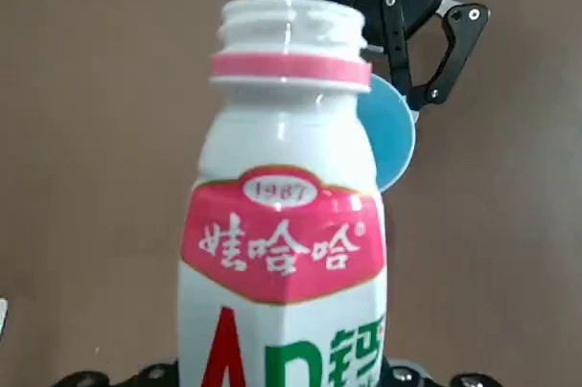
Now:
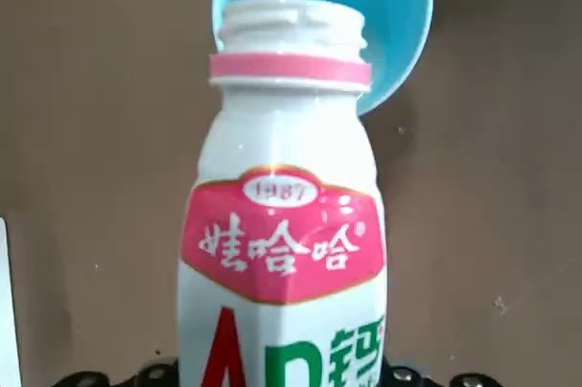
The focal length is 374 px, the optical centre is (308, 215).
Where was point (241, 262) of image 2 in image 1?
moved
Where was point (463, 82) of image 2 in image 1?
[425, 194]
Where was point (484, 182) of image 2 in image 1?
[449, 267]
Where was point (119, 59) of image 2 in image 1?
[159, 167]
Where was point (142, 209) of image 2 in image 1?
[158, 291]
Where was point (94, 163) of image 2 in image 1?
[119, 249]
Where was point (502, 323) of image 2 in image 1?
out of view
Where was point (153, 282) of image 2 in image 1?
hidden
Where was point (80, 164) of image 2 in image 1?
[104, 249]
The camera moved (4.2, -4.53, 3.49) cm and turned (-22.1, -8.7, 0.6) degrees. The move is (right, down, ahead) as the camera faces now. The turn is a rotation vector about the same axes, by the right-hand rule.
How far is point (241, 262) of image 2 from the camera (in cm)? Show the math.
Same point in image 1: it moved, so can't triangulate
Estimated depth ≈ 7.5 cm
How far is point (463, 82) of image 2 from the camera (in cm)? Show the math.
Same point in image 1: (425, 194)
Lens distortion: small
Without the rotation = (425, 194) rotated by (22.1, 8.7, -0.6) degrees = (508, 29)
Shift in y = 29 - 82 = -53 px
Pixels from centre = 29 - 215 = -186 px
Depth = (focal length × move down - pixels from centre × move ahead) / shift = (374 × (-4.53) - (-186) × 3.49) / (-53) = (-1694.22 - (-649.14)) / (-53) = -1045.08 / (-53) = 19.7 cm
